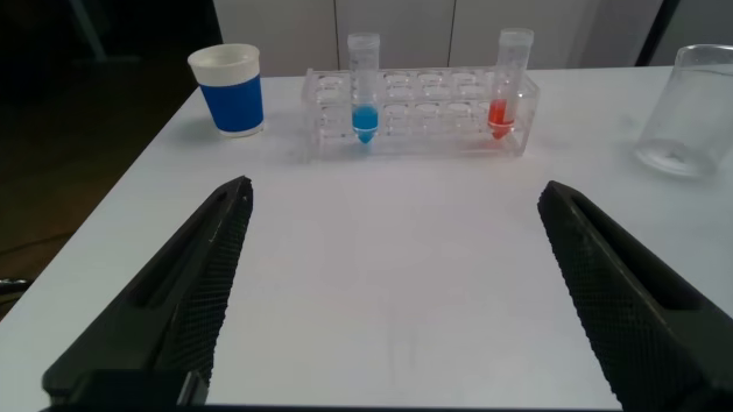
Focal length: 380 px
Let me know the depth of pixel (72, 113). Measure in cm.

226.1 centimeters.

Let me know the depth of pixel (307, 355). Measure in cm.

24.4 centimeters.

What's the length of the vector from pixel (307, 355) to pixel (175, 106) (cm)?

246.1 centimeters.

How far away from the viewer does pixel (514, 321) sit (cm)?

26.0 centimeters.

